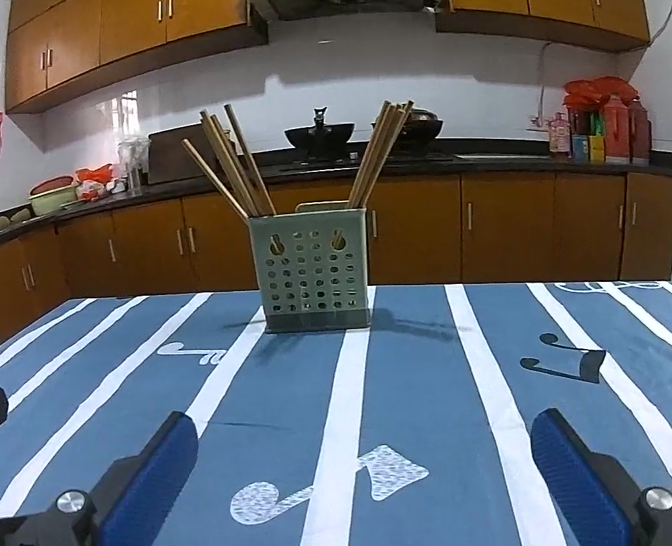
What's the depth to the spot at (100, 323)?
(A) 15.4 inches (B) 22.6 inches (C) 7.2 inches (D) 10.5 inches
B
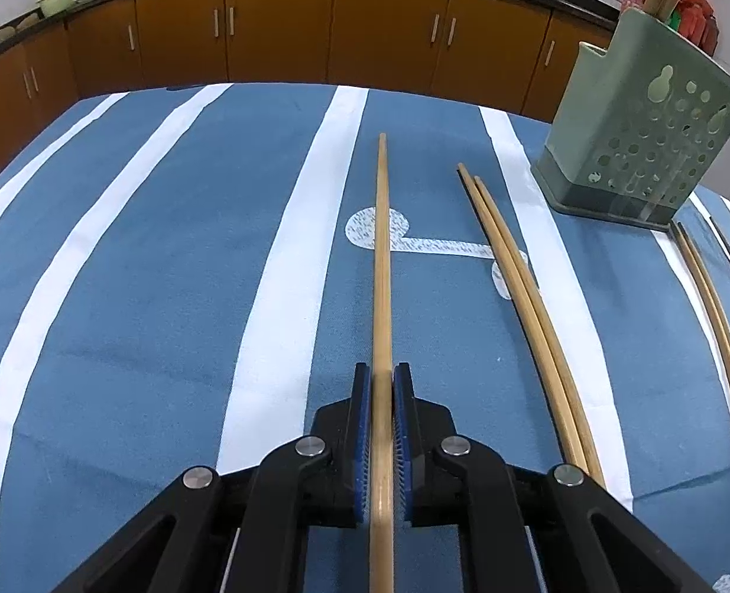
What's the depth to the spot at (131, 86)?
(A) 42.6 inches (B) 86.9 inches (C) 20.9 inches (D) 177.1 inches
A
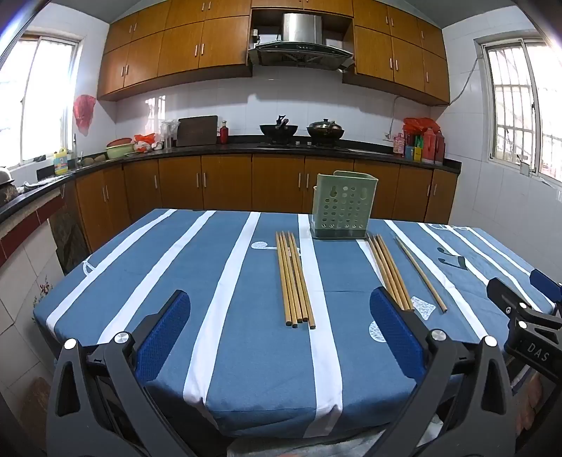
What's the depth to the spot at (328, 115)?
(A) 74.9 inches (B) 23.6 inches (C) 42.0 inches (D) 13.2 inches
A
